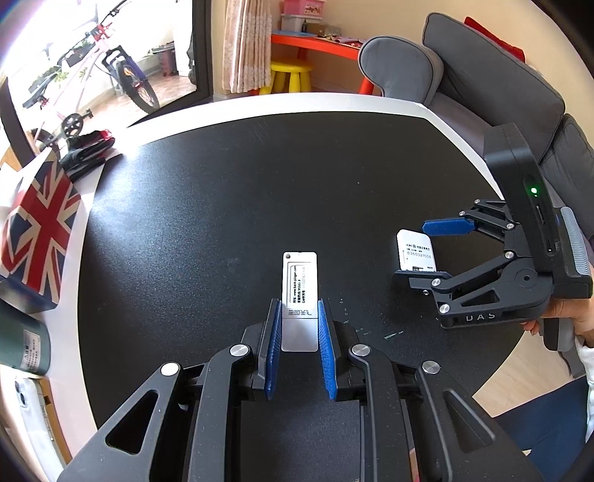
camera depth of the black table @ (x=260, y=193)	0.224 metres
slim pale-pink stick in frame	no
